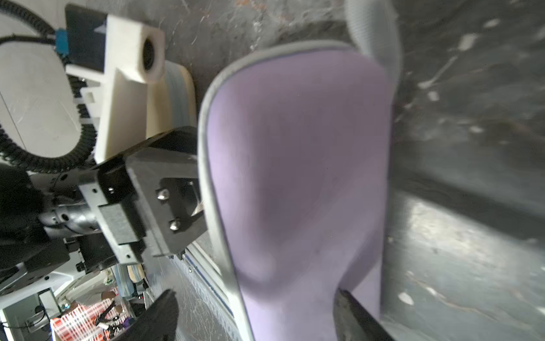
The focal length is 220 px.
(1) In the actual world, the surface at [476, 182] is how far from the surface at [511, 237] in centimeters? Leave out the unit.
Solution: 2.5
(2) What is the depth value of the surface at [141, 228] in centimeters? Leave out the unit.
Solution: 14.2
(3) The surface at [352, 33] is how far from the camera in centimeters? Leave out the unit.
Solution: 11.9
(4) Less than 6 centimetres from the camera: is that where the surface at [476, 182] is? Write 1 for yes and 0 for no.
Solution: 0
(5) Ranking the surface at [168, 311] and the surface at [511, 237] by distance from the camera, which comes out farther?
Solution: surface at [511, 237]
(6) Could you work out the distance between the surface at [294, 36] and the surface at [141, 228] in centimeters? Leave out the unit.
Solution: 15.4
